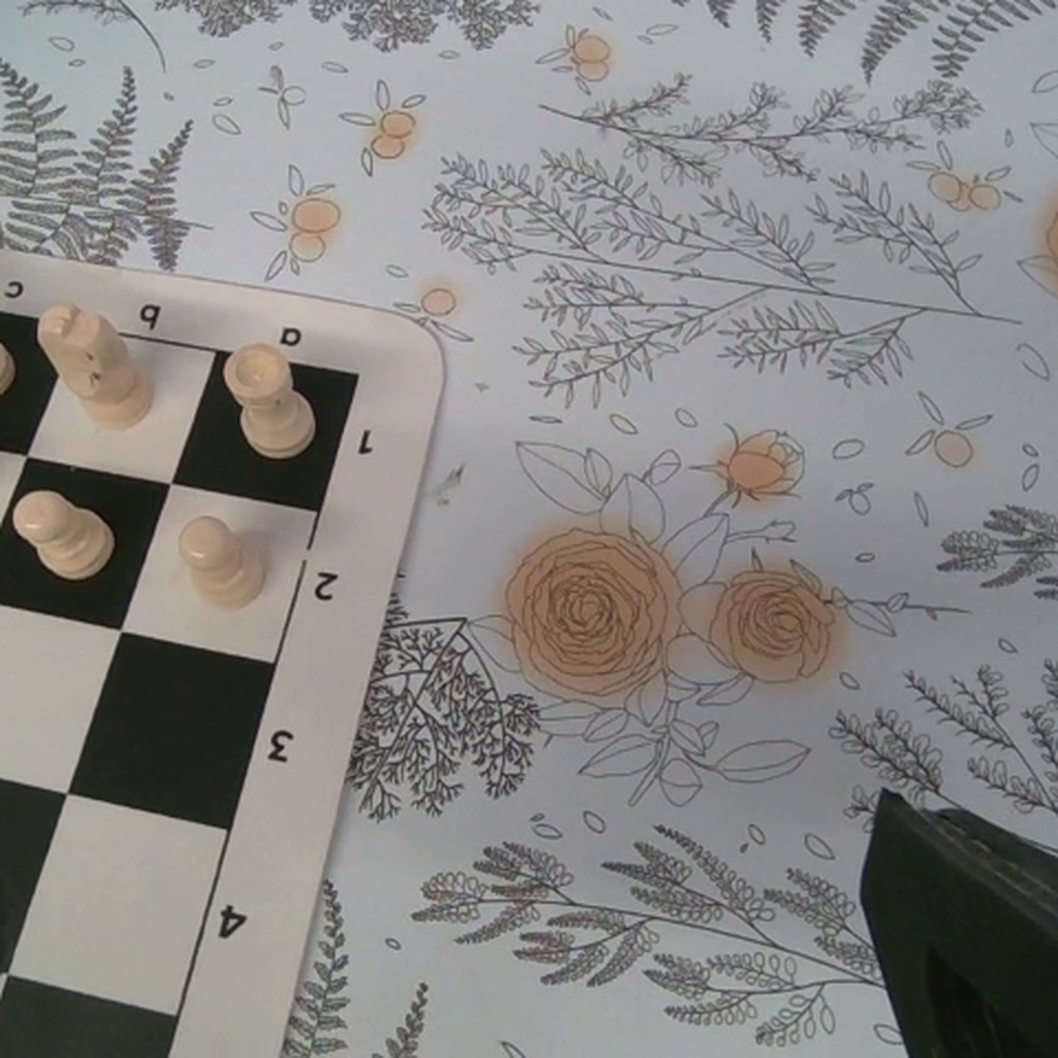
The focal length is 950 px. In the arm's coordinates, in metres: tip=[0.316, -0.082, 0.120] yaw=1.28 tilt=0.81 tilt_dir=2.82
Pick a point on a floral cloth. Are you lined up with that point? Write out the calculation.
Floral cloth: pixel (818, 441)
Going straight down, the gripper lands at: (445, 889)
Error right in the image ≈ 0.092 m
Error up in the image ≈ 0.102 m
Image right, in the arm's axes = (cos(yaw), sin(yaw)) = (cos(1.28), sin(1.28)) = (0.287, 0.958)
Image up, in the arm's axes = (-sin(yaw), cos(yaw)) = (-0.958, 0.287)
Move = error right * image right + error up * image up = 0.092 * (0.287, 0.958) + 0.102 * (-0.958, 0.287) = (-0.071, 0.117) m
Goal = tip + move = (0.316, -0.082) + (-0.071, 0.117) = (0.245, 0.035) m
Length of the move = sqrt((-0.071)^2 + 0.117^2) = 0.137 m
Lined up (within 0.02 m)? 0.137 >= 0.02, so no
